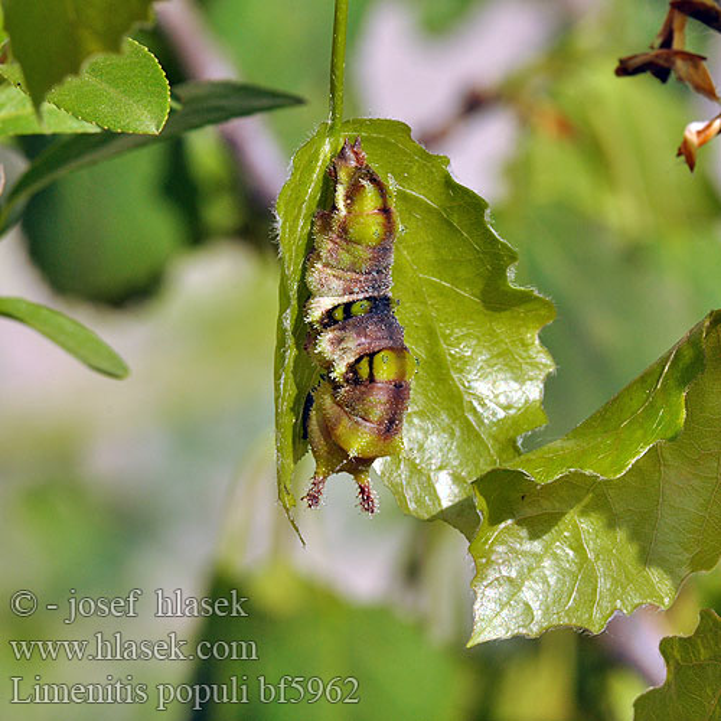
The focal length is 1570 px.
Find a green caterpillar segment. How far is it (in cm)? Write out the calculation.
Pixel: (355, 329)
Edges: (358, 139), (361, 505)
Size in pixels = sqrt((361 - 358)^2 + (505 - 139)^2) = 366 px
True size ≈ 3.8 cm
Distance = focal length * true size / size in pixels = 1570 * 3.8 / 366 = 16.3 cm
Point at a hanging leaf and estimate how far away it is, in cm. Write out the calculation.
Pixel: (434, 322)
Edges: (365, 120), (472, 529)
Size in pixels = sqrt((472 - 365)^2 + (529 - 120)^2) = 423 px
True size ≈ 4.5 cm
Distance = focal length * true size / size in pixels = 1570 * 4.5 / 423 = 16.7 cm
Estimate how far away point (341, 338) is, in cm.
16.0
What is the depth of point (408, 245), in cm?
16.9
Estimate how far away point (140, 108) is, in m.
0.148
